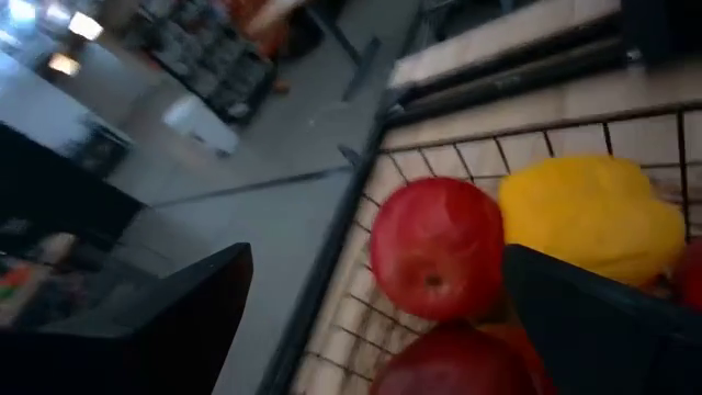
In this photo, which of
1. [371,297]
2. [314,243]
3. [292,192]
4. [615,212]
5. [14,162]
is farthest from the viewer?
[14,162]

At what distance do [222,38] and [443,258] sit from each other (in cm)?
431.0

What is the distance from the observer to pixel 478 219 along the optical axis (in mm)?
172

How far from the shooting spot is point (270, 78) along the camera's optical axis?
4.112 m

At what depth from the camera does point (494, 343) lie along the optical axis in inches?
6.80

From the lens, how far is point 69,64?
3.907 metres

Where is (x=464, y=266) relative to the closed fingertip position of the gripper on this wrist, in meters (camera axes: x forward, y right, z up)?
(0.059, 0.042, -0.012)

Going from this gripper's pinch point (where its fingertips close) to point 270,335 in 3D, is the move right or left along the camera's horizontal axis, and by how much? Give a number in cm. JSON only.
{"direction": "left", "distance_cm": 42.8}

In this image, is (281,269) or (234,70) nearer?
(281,269)

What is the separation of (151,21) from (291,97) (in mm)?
1499

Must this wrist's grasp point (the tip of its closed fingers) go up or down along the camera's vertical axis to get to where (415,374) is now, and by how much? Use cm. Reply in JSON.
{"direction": "down", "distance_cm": 6.3}

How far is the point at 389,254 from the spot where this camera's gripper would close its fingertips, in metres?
0.076

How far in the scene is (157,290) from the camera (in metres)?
0.073

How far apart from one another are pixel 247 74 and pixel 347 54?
1.675 m

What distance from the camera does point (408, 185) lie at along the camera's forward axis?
200 millimetres

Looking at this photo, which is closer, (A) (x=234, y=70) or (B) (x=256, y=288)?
(B) (x=256, y=288)

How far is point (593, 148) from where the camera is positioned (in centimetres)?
32.4

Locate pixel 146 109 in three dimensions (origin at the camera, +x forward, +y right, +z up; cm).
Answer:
(419.1, -246.4, 109.6)

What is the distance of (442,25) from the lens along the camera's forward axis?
7.428 ft

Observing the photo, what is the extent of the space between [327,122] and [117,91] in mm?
3101

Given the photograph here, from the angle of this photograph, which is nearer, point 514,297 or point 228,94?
point 514,297

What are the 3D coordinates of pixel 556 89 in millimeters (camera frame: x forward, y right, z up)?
(393, 226, 125)

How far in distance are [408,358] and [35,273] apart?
118.70 inches

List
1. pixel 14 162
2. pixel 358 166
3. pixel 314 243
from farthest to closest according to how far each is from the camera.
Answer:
1. pixel 14 162
2. pixel 314 243
3. pixel 358 166

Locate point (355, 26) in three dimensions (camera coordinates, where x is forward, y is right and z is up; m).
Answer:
(3.531, 0.022, 1.741)

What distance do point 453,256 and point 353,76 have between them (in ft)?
9.393

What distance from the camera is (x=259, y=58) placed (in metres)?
4.091
